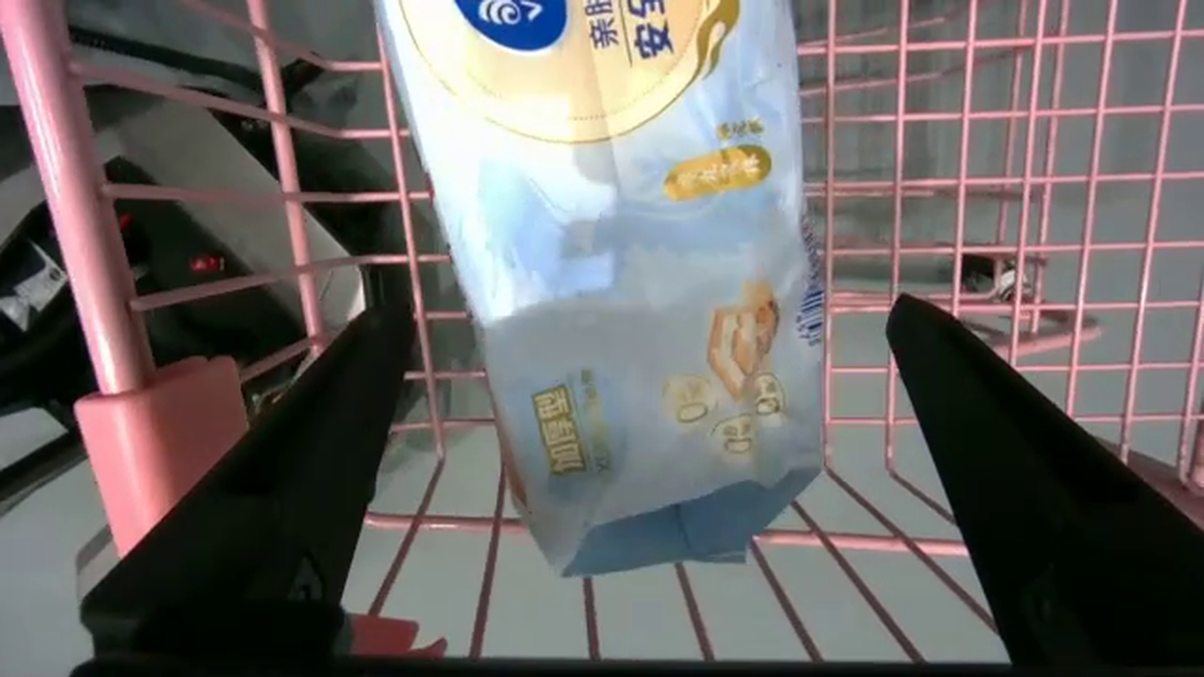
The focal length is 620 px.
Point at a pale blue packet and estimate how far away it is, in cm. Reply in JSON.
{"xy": [621, 377], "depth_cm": 12.5}
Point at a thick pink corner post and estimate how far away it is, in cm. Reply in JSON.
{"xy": [115, 322], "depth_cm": 12.3}
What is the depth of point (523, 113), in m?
0.12
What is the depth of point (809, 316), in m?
0.13
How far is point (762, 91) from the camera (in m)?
0.12
